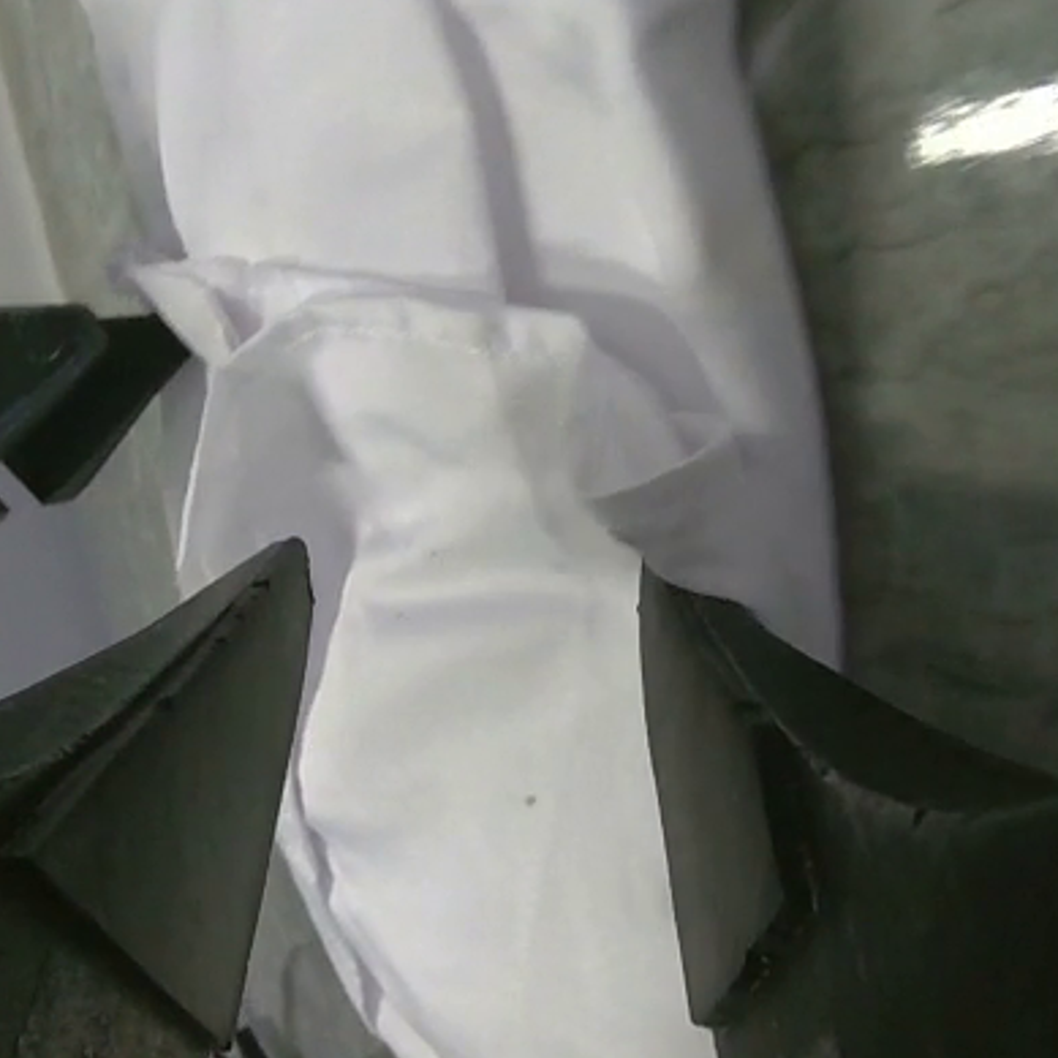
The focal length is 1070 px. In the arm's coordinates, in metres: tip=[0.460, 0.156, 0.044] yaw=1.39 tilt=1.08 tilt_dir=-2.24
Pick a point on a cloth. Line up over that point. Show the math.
Cloth: pixel (417, 28)
Going straight down, the gripper lands at: (552, 544)
Offset right in the image ≈ -0.025 m
Offset up in the image ≈ 0.070 m
Image right, in the arm's axes = (cos(yaw), sin(yaw)) = (cos(1.39), sin(1.39)) = (0.180, 0.984)
Image up, in the arm's axes = (-sin(yaw), cos(yaw)) = (-0.984, 0.180)
Move = offset right × image right + offset up × image up = -0.025 × (0.180, 0.984) + 0.070 × (-0.984, 0.180) = (-0.073, -0.012) m
New position = tip + move = (0.460, 0.156) + (-0.073, -0.012) = (0.387, 0.144) m
Length of the move = √((-0.073)² + (-0.012)²) = 0.074 m
Lined up before the move (within 0.02 m)? 0.074 ≥ 0.02, so no
